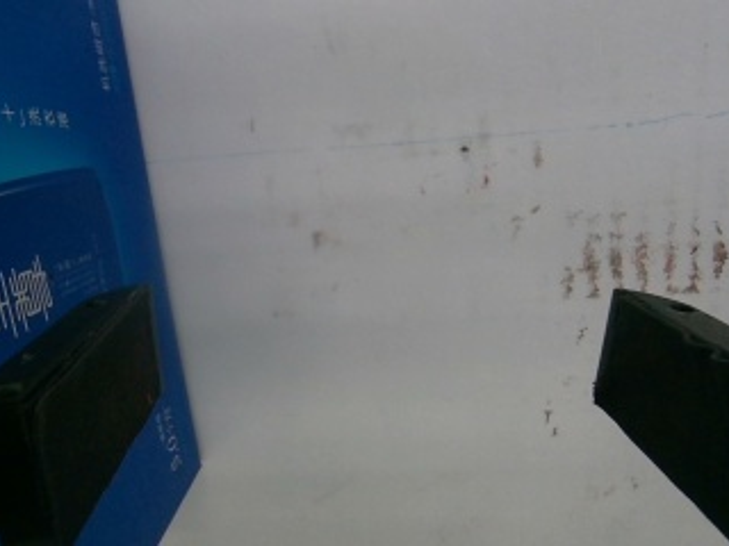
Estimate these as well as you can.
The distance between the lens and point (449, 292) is 238mm.
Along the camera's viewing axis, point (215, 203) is 228mm out.
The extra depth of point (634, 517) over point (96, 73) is 87mm.
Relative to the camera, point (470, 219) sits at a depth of 230mm.
